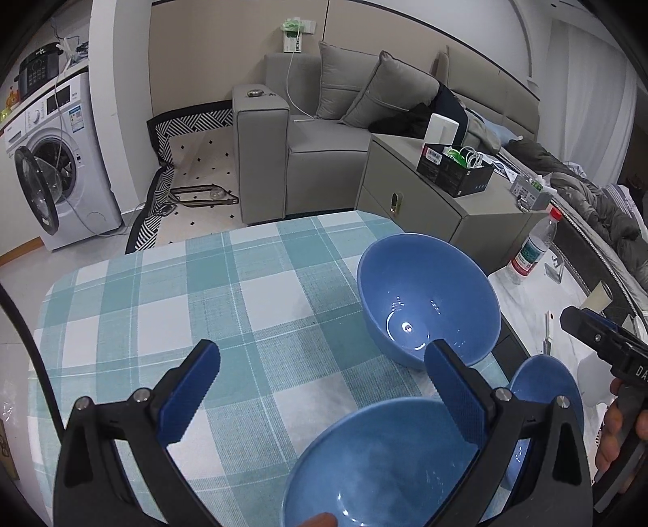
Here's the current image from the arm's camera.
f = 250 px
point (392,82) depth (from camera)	0.865 m
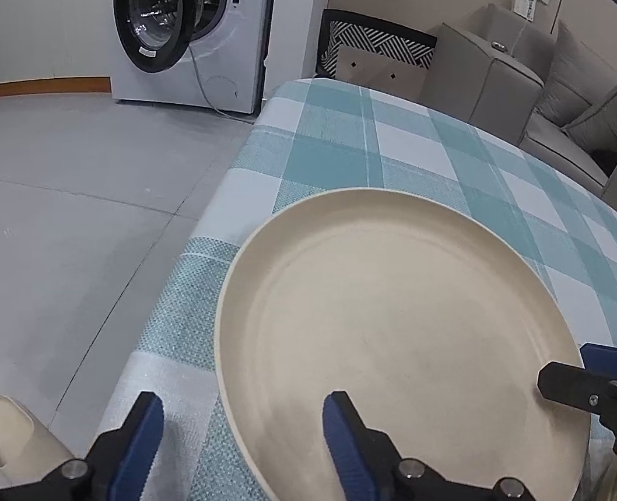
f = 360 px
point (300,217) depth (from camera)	0.182 m
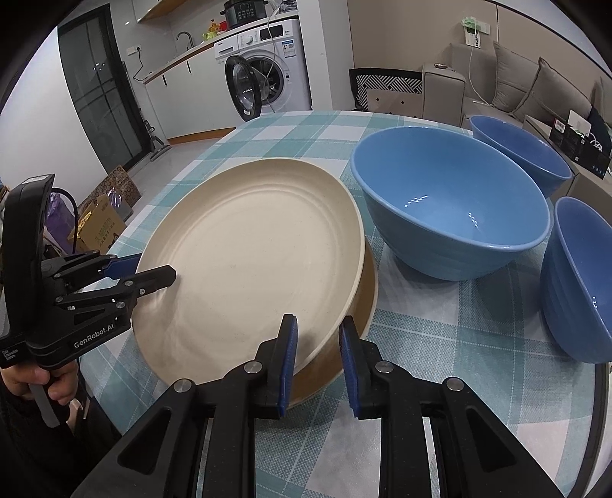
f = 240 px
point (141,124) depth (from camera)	1.561 m
